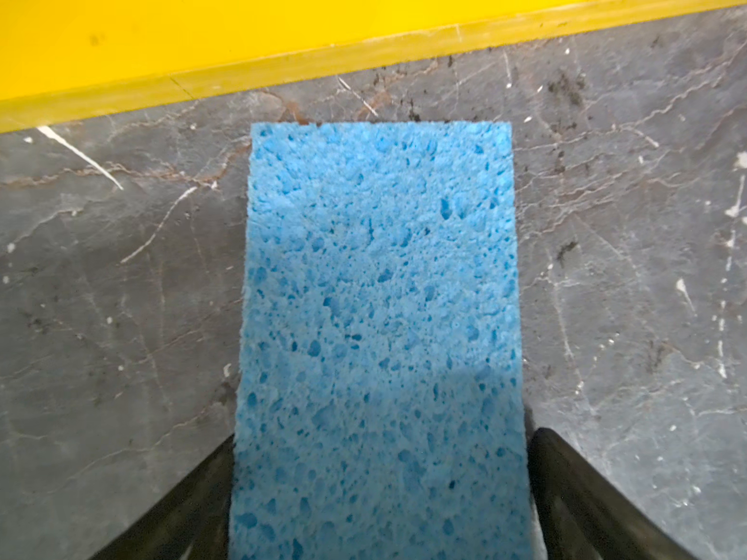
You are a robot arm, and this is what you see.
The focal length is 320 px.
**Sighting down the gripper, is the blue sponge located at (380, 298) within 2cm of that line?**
No

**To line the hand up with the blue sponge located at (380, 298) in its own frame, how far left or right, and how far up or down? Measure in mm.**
Left: 3mm, then up: 44mm

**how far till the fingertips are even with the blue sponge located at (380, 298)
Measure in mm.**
Approx. 12mm

